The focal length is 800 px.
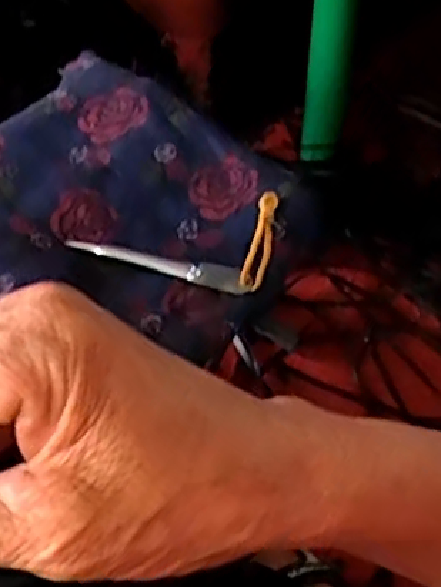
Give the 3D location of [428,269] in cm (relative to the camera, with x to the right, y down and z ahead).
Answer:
(29.4, -3.2, 111.1)

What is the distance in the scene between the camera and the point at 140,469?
178 millimetres

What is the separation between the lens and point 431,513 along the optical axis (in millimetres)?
220

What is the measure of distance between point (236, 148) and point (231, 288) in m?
0.168

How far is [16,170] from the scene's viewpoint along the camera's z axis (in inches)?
32.66

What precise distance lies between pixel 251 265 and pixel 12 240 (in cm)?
22.4

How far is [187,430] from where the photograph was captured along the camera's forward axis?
0.600 ft

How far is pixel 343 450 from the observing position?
0.211 m

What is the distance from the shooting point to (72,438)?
177mm

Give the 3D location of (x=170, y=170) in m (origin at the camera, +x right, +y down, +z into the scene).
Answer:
(-0.050, -0.125, 0.830)

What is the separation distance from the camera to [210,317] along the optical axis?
2.427 ft

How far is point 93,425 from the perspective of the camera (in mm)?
176

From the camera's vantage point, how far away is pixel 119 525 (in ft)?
0.577

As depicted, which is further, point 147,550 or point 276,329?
point 276,329

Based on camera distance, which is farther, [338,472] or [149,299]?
[149,299]

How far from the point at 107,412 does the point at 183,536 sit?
0.035 m

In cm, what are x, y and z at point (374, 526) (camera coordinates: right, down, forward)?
(4.2, 6.4, 21.2)

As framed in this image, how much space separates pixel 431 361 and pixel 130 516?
900 mm

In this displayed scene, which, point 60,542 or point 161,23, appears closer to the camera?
point 60,542

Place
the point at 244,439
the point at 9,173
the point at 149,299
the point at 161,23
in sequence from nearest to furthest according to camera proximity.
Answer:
the point at 244,439 → the point at 149,299 → the point at 9,173 → the point at 161,23

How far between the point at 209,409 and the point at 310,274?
0.934 meters

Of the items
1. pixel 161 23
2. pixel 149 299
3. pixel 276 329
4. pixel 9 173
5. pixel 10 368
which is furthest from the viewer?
pixel 161 23

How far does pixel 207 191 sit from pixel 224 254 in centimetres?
7.7
